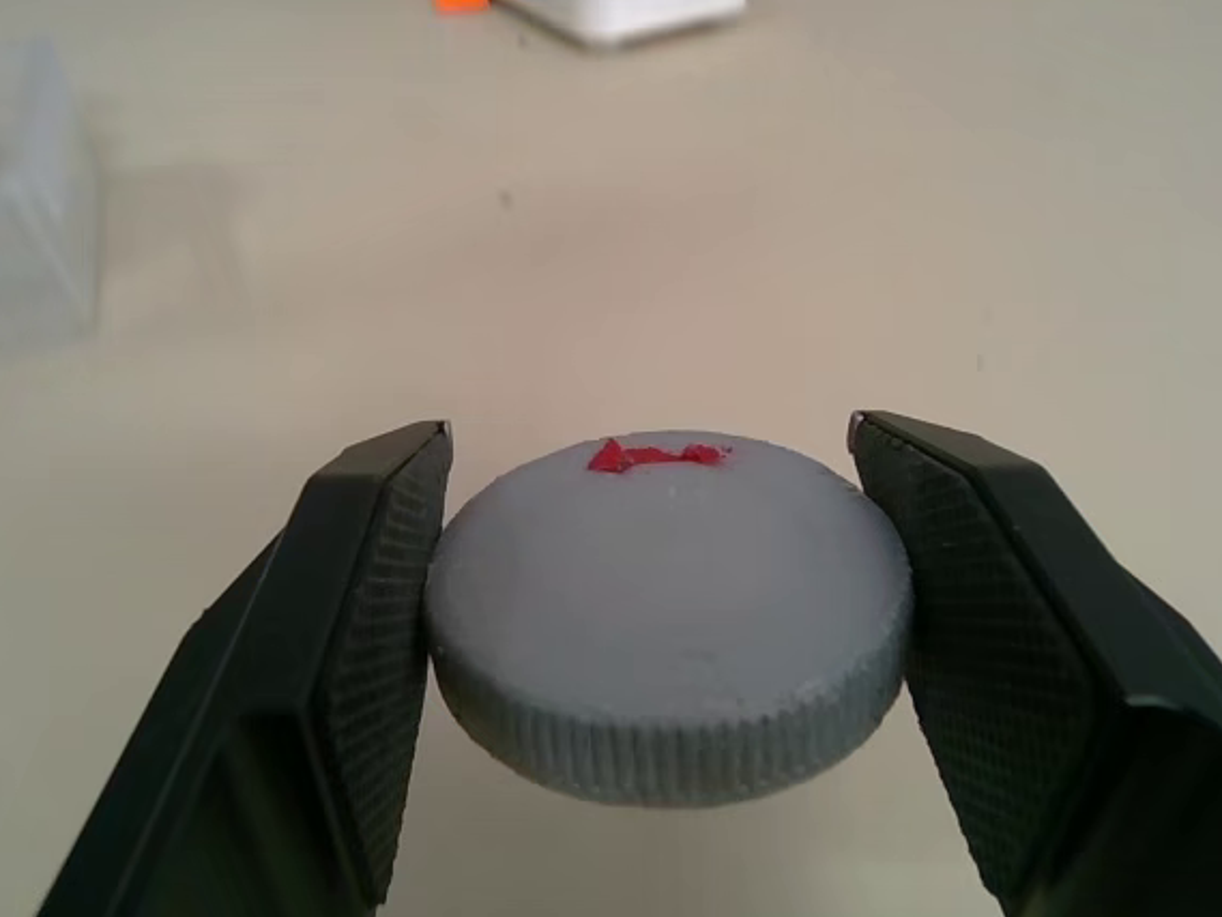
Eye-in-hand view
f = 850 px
(1) Grasp planning: width of the lid? Round it. Say it as you would aloud.
Solution: four centimetres
